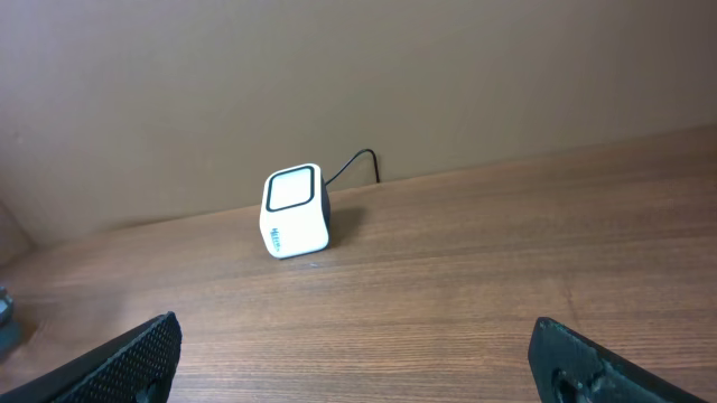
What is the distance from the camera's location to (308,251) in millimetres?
496

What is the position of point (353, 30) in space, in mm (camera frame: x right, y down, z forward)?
(-2, -248, 530)

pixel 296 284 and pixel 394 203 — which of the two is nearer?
pixel 296 284

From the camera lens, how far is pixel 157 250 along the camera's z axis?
2.132ft

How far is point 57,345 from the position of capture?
0.468m

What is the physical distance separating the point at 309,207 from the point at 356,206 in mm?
120

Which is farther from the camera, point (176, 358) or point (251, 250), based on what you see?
point (251, 250)

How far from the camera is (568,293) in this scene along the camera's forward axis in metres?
0.316

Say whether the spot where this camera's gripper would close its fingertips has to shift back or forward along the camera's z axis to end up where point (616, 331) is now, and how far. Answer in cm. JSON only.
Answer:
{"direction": "forward", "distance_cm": 17.8}

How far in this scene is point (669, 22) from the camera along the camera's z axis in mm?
462

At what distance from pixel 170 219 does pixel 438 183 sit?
570 millimetres

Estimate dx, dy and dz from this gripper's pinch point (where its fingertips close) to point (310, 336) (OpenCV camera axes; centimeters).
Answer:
(-4.3, 9.9, 26.2)

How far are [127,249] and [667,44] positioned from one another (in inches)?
36.56

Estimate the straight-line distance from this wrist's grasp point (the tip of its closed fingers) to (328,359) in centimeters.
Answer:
25.5

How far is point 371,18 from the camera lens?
0.518 meters

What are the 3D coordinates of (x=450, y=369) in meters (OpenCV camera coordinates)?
(0.075, 0.133, 0.283)

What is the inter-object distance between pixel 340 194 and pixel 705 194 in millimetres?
476

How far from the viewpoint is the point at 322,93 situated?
58.5cm

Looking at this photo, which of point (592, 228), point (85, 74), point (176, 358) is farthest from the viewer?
point (85, 74)

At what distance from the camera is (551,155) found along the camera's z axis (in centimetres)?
55.9

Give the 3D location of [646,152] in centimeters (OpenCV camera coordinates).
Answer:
(39.7, -6.5, 48.9)

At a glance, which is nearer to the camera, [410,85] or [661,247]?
[661,247]

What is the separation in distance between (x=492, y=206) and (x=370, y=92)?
255 millimetres

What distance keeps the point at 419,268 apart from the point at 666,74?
439mm

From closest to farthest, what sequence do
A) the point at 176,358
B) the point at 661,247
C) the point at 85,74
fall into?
the point at 176,358, the point at 661,247, the point at 85,74

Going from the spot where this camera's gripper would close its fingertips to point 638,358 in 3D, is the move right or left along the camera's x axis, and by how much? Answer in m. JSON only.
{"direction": "right", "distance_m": 0.197}

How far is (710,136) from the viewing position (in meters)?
0.483
